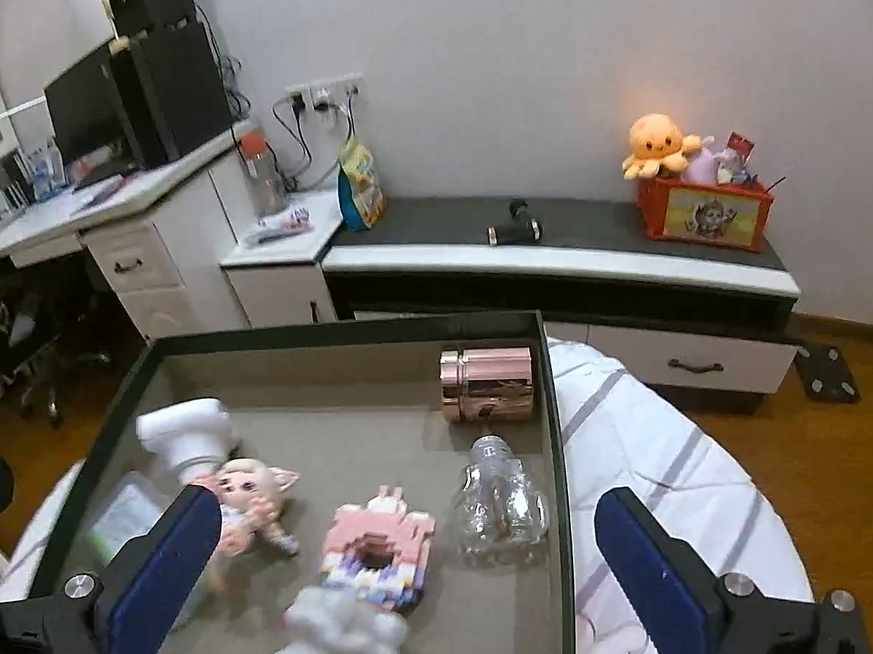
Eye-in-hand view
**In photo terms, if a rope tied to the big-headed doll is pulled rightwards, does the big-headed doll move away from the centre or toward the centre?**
Toward the centre.

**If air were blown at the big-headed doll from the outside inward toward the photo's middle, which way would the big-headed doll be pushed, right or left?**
Right.

